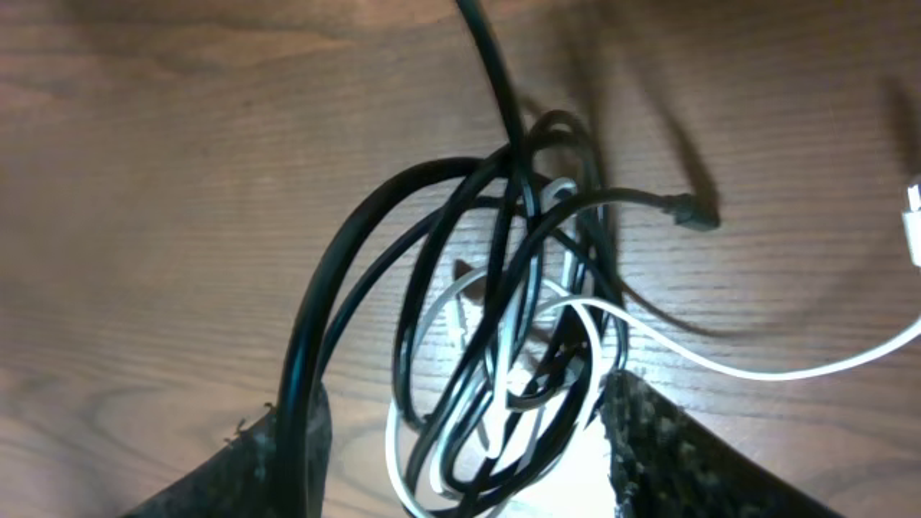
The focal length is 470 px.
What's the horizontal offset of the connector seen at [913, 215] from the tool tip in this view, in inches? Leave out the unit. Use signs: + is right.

5.9

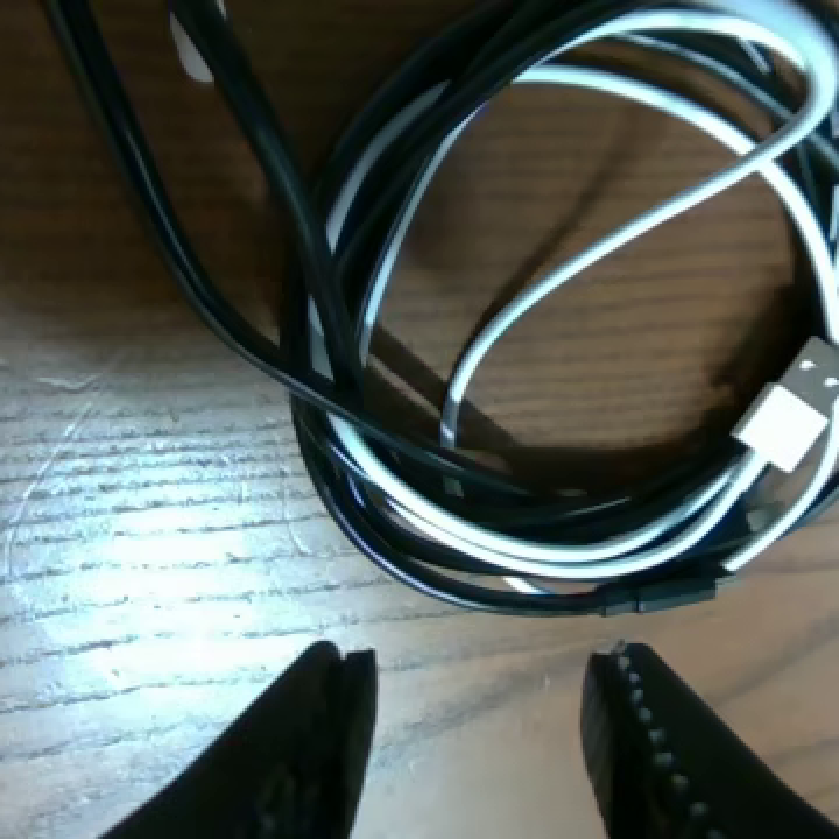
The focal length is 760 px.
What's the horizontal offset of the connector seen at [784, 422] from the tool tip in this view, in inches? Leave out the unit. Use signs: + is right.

2.5

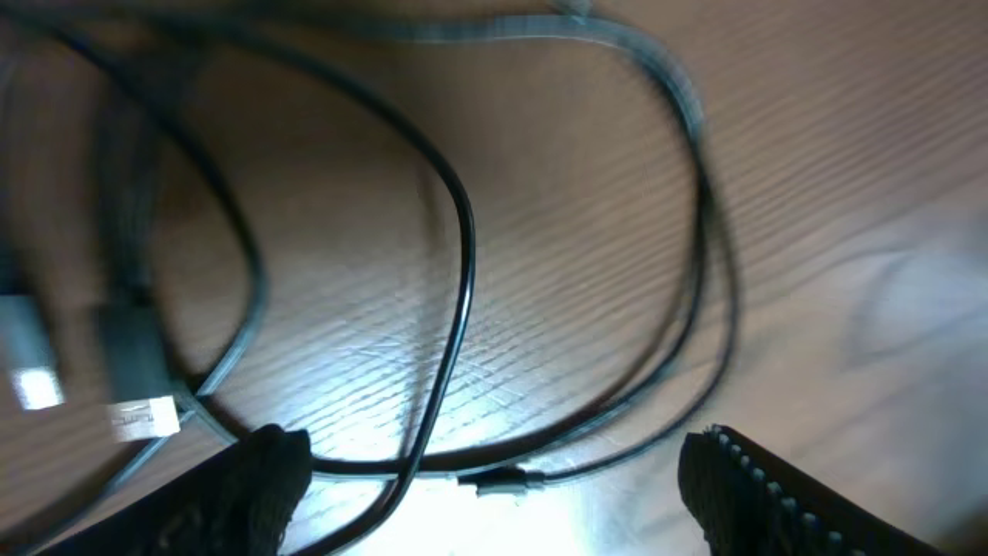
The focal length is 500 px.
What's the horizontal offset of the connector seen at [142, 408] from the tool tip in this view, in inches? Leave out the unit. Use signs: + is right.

-3.8

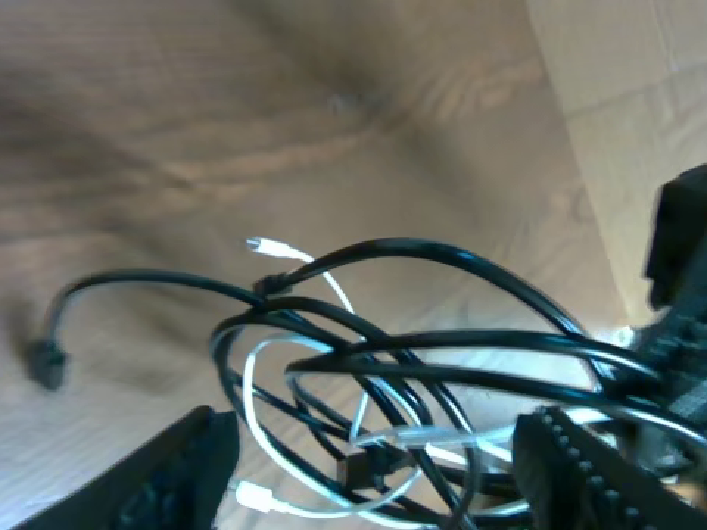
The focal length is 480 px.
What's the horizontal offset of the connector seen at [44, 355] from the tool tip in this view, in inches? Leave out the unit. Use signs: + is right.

-6.4

